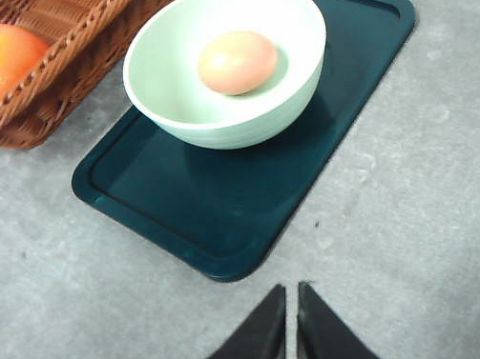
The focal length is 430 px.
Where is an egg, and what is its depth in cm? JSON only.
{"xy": [237, 62], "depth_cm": 29.6}
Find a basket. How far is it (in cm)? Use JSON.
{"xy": [90, 23], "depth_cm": 31.3}
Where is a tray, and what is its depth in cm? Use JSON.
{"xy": [213, 207], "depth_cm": 28.9}
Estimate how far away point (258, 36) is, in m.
0.31
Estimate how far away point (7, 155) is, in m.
0.35
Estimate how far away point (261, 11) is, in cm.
31.7
